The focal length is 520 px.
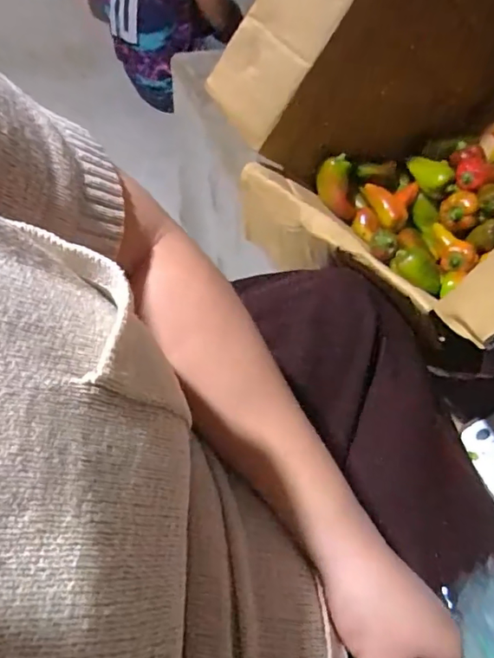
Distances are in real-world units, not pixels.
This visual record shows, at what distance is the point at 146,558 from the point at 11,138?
171mm

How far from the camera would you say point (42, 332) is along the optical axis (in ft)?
0.52

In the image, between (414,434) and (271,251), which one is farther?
(271,251)

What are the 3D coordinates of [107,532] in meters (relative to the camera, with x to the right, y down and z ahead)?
(-0.040, 0.059, 0.149)

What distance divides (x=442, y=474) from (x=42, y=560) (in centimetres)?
43.3

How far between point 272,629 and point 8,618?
177mm

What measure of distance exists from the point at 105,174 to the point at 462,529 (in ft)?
1.44

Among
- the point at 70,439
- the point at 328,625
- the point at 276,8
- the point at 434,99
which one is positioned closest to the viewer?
the point at 70,439

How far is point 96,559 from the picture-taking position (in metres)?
0.14

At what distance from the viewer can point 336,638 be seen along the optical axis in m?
0.29

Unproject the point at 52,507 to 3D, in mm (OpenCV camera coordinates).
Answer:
(-52, 47, 137)

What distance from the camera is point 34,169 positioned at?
22.2cm

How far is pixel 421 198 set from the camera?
70.9 centimetres

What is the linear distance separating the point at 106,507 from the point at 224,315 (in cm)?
17.0

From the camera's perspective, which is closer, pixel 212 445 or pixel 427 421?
pixel 212 445

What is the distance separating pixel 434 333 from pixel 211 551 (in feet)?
0.98

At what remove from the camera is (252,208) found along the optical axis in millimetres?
605

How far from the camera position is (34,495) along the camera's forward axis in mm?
134

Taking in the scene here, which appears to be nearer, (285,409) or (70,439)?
(70,439)

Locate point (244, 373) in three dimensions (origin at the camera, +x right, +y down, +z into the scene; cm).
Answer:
(-0.1, 2.6, 30.2)

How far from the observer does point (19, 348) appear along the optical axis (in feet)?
0.48

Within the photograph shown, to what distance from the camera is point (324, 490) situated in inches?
11.76

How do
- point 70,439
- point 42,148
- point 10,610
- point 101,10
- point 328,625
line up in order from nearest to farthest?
point 10,610
point 70,439
point 42,148
point 328,625
point 101,10
